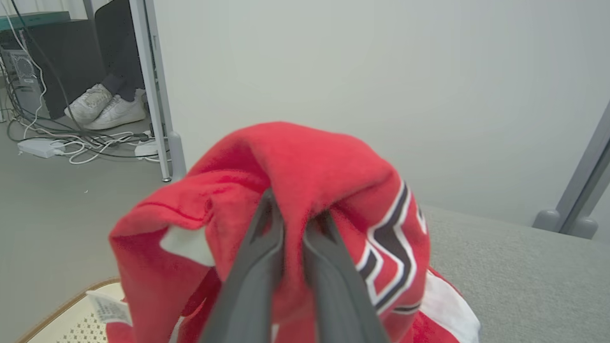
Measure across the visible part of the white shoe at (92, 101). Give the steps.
Real size: about 19.7 cm
Edges: (75, 119), (105, 89)
Size in pixels = sqrt((105 - 75)^2 + (119 - 89)^2) = 42 px
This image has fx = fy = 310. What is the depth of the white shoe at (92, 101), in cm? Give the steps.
Distance = focal length * real size / size in pixels = 310 * 19.7 / 42 = 145.4 cm
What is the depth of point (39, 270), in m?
0.78
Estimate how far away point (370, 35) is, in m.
0.62
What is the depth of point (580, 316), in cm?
26.5
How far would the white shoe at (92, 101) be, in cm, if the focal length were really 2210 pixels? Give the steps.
Distance = focal length * real size / size in pixels = 2210 * 19.7 / 42 = 1036.6 cm
